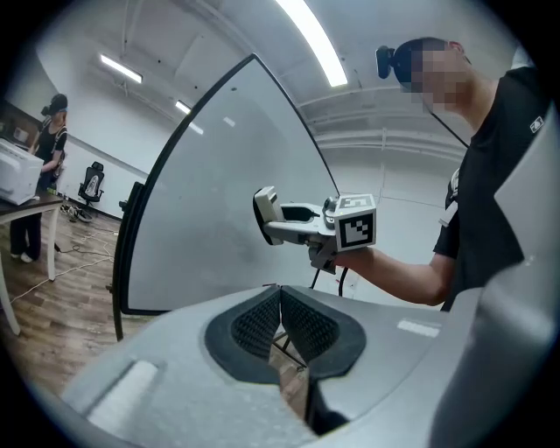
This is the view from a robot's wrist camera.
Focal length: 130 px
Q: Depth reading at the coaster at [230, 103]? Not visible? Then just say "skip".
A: skip
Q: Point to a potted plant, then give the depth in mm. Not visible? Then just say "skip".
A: skip
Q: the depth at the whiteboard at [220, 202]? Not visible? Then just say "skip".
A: About 393 millimeters.
